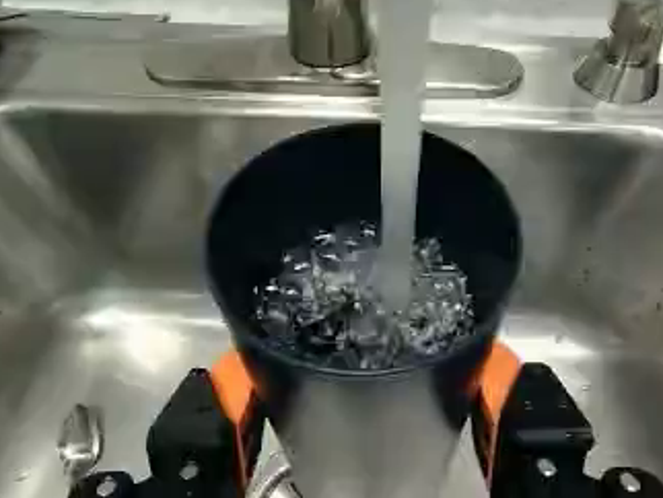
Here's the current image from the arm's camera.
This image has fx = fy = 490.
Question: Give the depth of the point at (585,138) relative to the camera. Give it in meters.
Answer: approximately 0.309 m

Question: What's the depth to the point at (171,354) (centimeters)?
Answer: approximately 44.8 cm

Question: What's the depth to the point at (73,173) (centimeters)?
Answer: approximately 38.1 cm

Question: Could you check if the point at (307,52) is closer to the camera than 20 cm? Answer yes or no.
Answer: no

